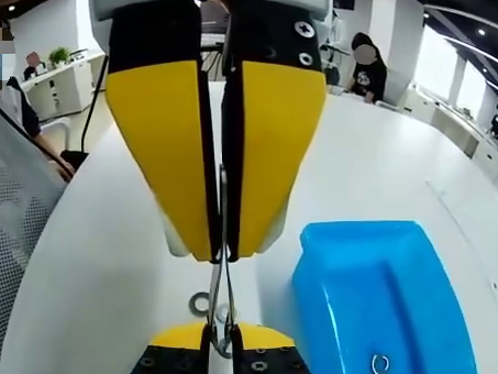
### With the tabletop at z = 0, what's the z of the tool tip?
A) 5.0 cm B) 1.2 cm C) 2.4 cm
C) 2.4 cm

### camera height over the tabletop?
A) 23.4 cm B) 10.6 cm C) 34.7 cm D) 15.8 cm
D) 15.8 cm

